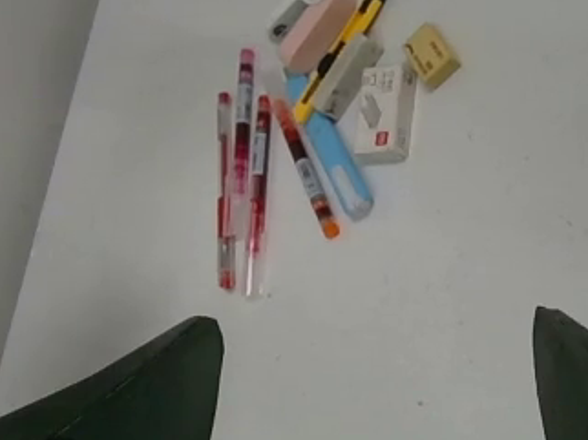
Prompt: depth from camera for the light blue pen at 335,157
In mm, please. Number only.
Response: 445

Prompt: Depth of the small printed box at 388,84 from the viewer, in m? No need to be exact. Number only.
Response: 0.42

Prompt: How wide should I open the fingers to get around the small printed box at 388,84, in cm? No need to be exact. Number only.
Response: 3

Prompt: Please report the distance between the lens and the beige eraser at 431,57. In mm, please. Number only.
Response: 412

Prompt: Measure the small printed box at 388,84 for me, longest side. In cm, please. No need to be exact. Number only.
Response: 6

